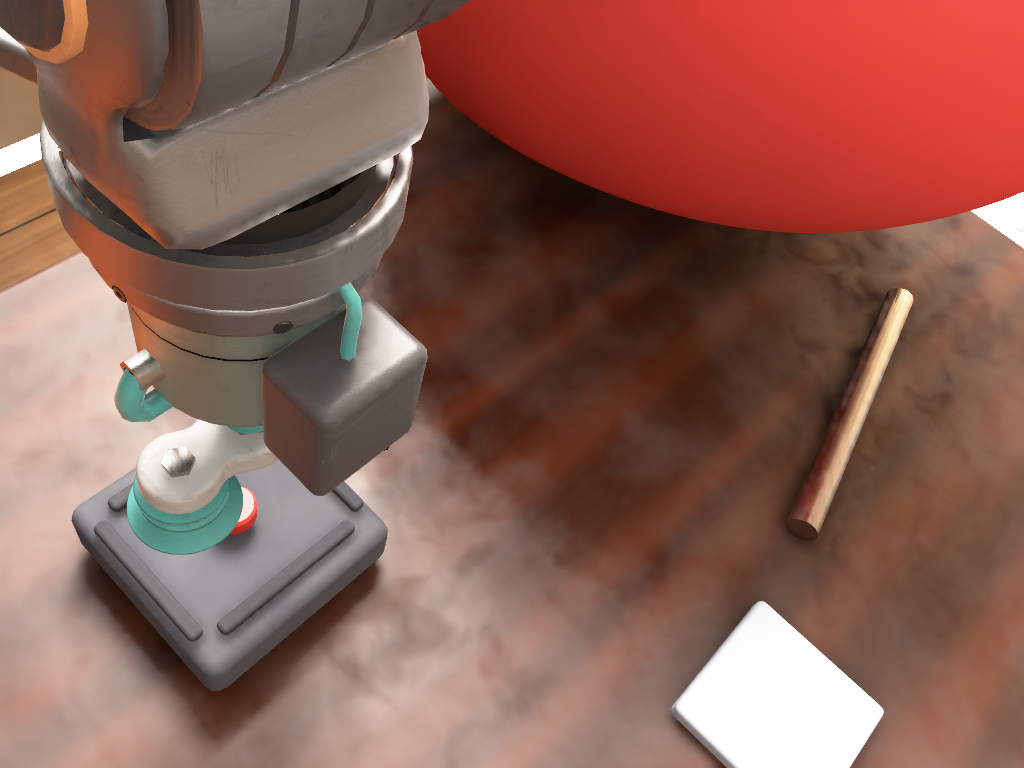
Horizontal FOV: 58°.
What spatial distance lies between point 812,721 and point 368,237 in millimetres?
317

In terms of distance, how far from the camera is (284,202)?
0.164 meters

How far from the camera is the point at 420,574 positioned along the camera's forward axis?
0.403m

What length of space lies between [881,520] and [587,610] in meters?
0.168

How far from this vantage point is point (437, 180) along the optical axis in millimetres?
536

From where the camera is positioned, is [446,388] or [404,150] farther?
[446,388]

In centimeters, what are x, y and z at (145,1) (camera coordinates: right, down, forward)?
(-4.3, -4.5, 10.9)

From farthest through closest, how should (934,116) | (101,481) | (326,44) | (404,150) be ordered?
(101,481) > (934,116) > (404,150) > (326,44)

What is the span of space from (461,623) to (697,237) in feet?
0.927

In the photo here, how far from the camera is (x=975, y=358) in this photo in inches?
21.53

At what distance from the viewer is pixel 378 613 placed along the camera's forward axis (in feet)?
1.277

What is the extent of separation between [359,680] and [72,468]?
15.4cm

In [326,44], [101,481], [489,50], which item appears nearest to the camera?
[326,44]

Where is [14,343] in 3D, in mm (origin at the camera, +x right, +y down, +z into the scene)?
(-229, -19, 424)

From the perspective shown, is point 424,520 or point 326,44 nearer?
point 326,44

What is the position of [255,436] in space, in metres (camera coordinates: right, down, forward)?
(-0.074, 0.015, 0.265)

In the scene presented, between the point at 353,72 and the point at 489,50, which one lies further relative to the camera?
the point at 489,50

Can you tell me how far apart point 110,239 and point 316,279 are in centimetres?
3.6

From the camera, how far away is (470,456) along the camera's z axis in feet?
1.444

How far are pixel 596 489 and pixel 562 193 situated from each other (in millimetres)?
197

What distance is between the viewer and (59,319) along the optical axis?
43.5 cm

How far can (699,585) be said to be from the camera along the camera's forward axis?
0.427 m

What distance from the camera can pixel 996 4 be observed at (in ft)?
0.921
